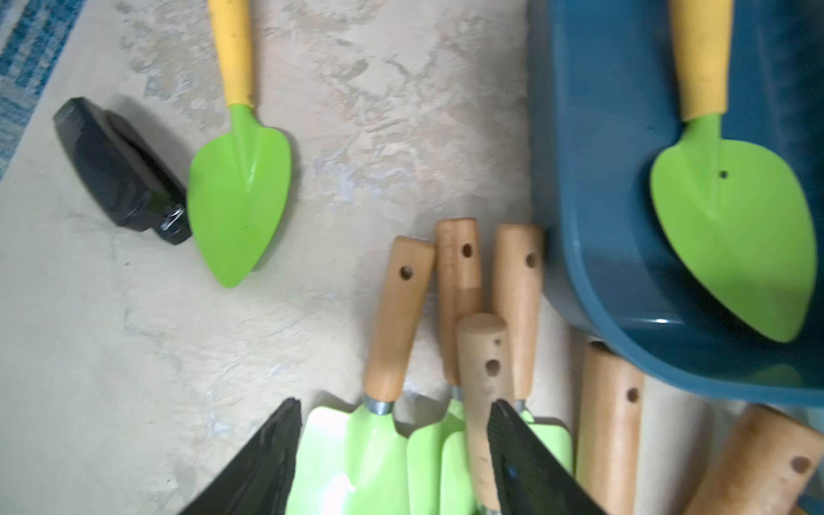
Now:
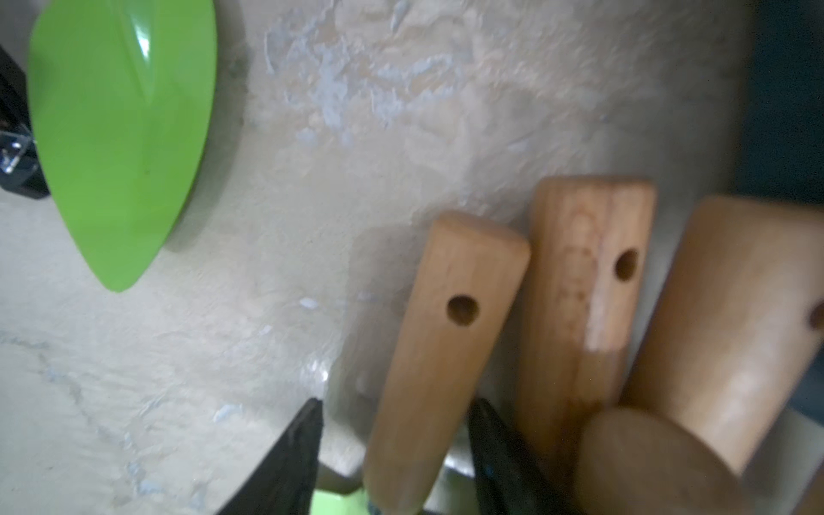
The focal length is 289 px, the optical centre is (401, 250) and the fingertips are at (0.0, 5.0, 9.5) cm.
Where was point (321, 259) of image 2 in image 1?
[339, 270]
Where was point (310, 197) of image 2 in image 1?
[333, 237]
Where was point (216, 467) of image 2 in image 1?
[267, 408]
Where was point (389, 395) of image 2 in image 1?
[376, 323]
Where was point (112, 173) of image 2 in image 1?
[228, 226]
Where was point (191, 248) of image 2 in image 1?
[264, 268]
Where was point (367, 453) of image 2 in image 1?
[363, 377]
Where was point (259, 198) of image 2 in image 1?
[304, 239]
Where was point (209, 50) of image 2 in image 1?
[286, 166]
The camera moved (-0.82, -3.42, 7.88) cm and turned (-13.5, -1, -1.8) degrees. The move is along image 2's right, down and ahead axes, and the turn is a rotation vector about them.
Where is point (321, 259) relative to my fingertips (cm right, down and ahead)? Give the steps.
Match in image 1: (339, 270)
Lens distortion: small
With the camera's turn undone = (339, 270) rotated by (13.5, 1, 1.8) degrees = (344, 200)
Disparity in y = 200 - 259 = -59 px
Pixels from centre = 200 - 250 = -50 px
Depth = (focal length × move down - pixels from centre × move ahead) / disparity = (289 × (-3.42) - (-50) × 7.88) / (-59) = (-988.38 - (-394)) / (-59) = -594.38 / (-59) = 10.1 cm
Right of the camera = (x - centre x) × depth / focal length = (321 - 401) × 10.1 / 289 = -2.8 cm
Down from the camera = (y - centre y) × depth / focal length = (259 - 250) × 10.1 / 289 = 0.3 cm
From the fingertips = (right, down, depth) - fingertips = (-2.8, 0.3, 10.1) - (0.0, 5.0, 9.5) = (-2.8, -4.7, 0.6) cm
Would closing now pinch that exact spot? no
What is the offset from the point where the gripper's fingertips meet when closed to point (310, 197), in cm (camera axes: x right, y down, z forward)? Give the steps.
Match in image 1: (333, 237)
Lens distortion: small
With the camera's turn undone = (333, 237) rotated by (13.5, 1, 1.8) degrees = (337, 165)
Disparity in y = 165 - 197 = -32 px
Pixels from centre = 165 - 250 = -85 px
Depth = (focal length × move down - pixels from centre × move ahead) / disparity = (289 × (-3.42) - (-85) × 7.88) / (-32) = (-988.38 - (-669.8)) / (-32) = -318.58 / (-32) = 10.0 cm
Right of the camera = (x - centre x) × depth / focal length = (310 - 401) × 10.0 / 289 = -3.1 cm
Down from the camera = (y - centre y) × depth / focal length = (197 - 250) × 10.0 / 289 = -1.8 cm
From the fingertips = (right, down, depth) - fingertips = (-3.1, -1.8, 10.0) - (0.0, 5.0, 9.5) = (-3.1, -6.8, 0.5) cm
Would closing now pinch that exact spot? no
